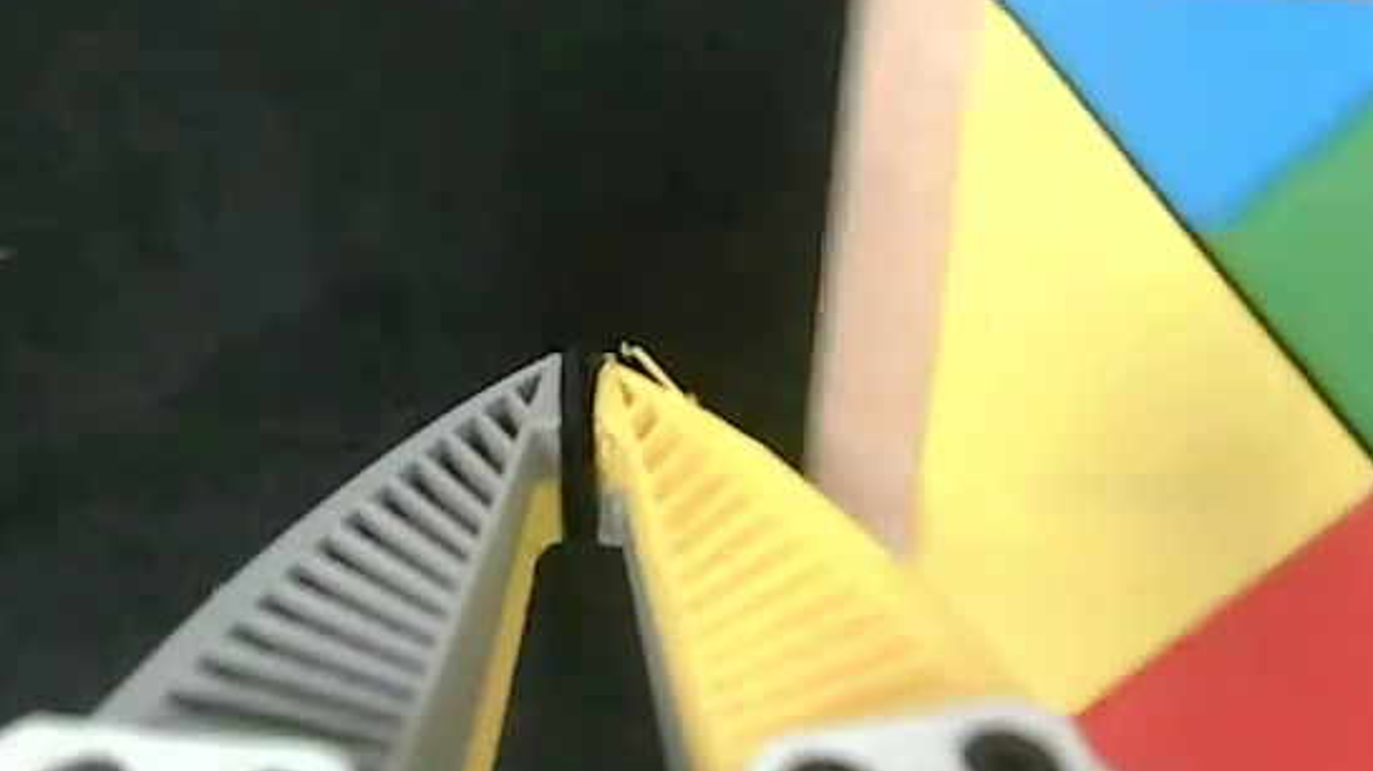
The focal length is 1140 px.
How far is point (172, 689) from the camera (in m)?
0.082
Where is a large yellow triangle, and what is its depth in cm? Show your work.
Position in the image: (1129, 452)
Endpoints: (925, 452), (1188, 239)
Apparent size = sqrt((1188 - 925)^2 + (452 - 239)^2) = 338 px
Real size ≈ 3.6 cm
Depth = focal length * real size / apparent size = 1140 * 3.6 / 338 = 12.1 cm
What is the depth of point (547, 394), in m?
0.118
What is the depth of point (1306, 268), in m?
0.122
